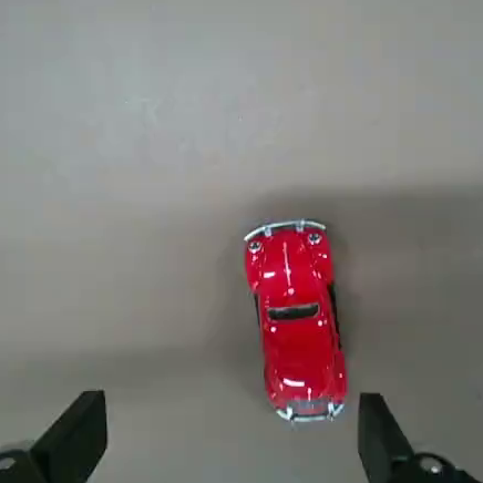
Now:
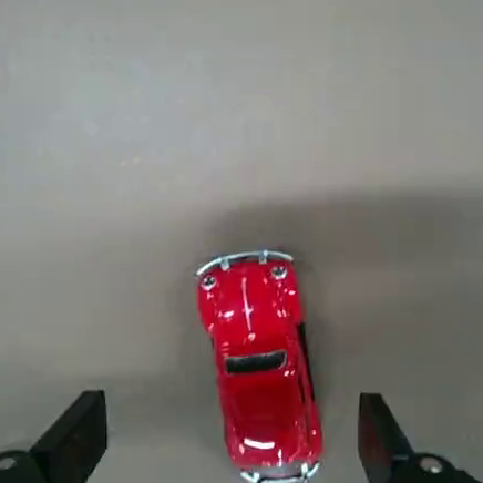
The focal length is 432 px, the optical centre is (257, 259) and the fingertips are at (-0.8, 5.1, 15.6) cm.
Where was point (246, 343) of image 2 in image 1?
[286, 297]
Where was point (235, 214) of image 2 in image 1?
[275, 198]
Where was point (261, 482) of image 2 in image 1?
[294, 418]
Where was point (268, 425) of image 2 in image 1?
[302, 366]
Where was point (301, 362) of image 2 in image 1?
[332, 318]
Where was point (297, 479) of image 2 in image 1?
[324, 417]
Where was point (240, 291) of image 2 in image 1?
[282, 254]
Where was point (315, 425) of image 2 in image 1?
[341, 371]
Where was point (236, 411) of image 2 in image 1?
[276, 353]
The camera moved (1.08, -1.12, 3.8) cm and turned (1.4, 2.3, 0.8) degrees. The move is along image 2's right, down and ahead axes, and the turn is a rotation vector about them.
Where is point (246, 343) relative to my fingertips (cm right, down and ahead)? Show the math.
Same point in image 1: (286, 297)
Lens distortion: small
Without the rotation = (286, 297) rotated by (-1.4, -2.3, -0.8) degrees = (269, 307)
Disparity in y = 307 - 343 = -36 px
Pixels from centre = 307 - 259 = 48 px
Depth = (focal length × move down - pixels from centre × move ahead) / disparity = (432 × (-1.12) - 48 × 3.8) / (-36) = (-483.84 - 182.4) / (-36) = -666.24 / (-36) = 18.5 cm
Right of the camera = (x - centre x) × depth / focal length = (246 - 257) × 18.5 / 432 = -0.5 cm
Down from the camera = (y - centre y) × depth / focal length = (343 - 259) × 18.5 / 432 = 3.6 cm
Offset = (right, down, depth) - fingertips = (-0.5, 3.6, 18.5) - (-0.8, 5.1, 15.6) = (0.3, -1.5, 2.9) cm
Would the fingertips close on that exact spot? no
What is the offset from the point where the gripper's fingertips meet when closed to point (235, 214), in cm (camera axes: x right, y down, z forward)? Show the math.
Same point in image 1: (275, 198)
Lens distortion: small
Without the rotation = (275, 198) rotated by (-1.4, -2.3, -0.8) degrees = (257, 209)
Disparity in x = 257 - 235 = 22 px
Pixels from centre = 257 - 257 = 0 px
Depth = (focal length × move right - pixels from centre × move ahead) / disparity = (432 × 1.08 - 0 × 3.8) / 22 = (466.56 - 0) / 22 = 466.56 / 22 = 21.2 cm
Right of the camera = (x - centre x) × depth / focal length = (235 - 257) × 21.2 / 432 = -1.1 cm
Down from the camera = (y - centre y) × depth / focal length = (214 - 259) × 21.2 / 432 = -2.2 cm
Offset = (right, down, depth) - fingertips = (-1.1, -2.2, 21.2) - (-0.8, 5.1, 15.6) = (-0.3, -7.3, 5.6) cm
Would the fingertips close on that exact spot? no
